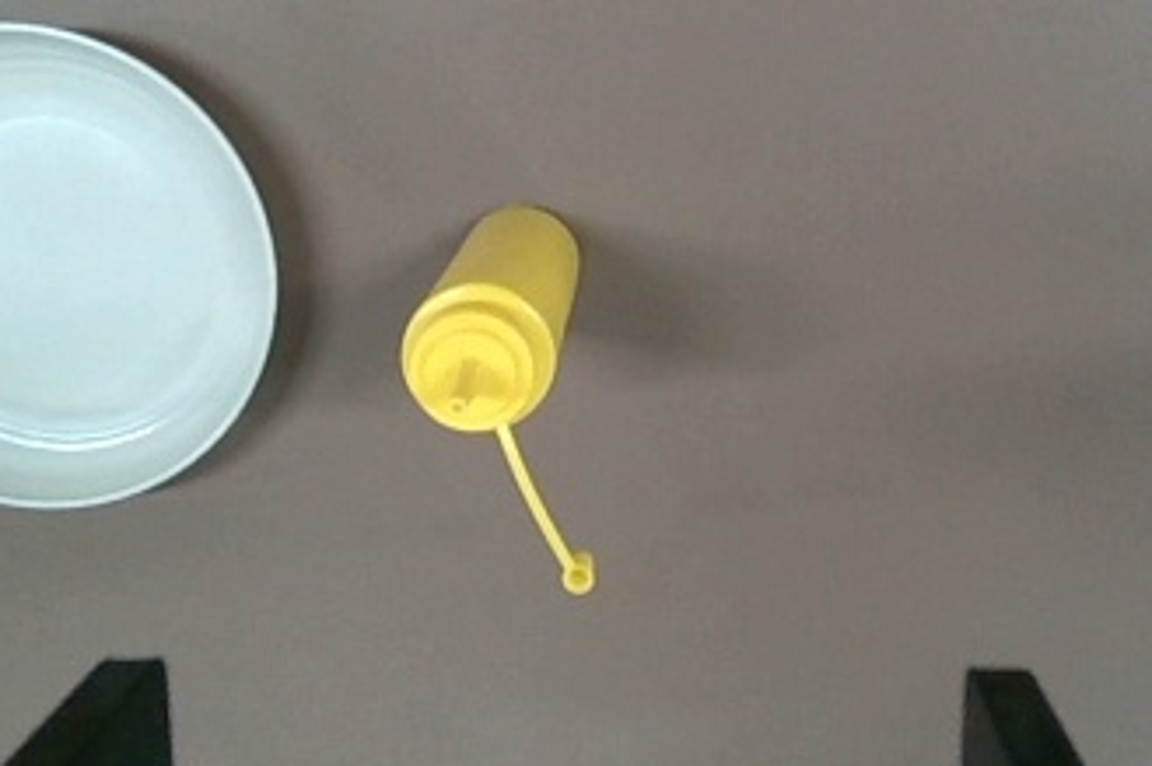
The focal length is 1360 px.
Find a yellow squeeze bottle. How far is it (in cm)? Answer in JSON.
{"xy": [484, 341], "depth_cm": 40.8}
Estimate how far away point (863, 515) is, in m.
0.58
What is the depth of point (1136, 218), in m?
0.55
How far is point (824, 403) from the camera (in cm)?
56.7
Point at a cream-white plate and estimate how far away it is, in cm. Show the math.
Position in the image: (22, 232)
Endpoints: (26, 26), (26, 505)
Size in the image = 505 - 26 = 479 px
Physical size: about 19.7 cm
Depth = focal length * physical size / size in the image = 1360 * 19.7 / 479 = 55.9 cm
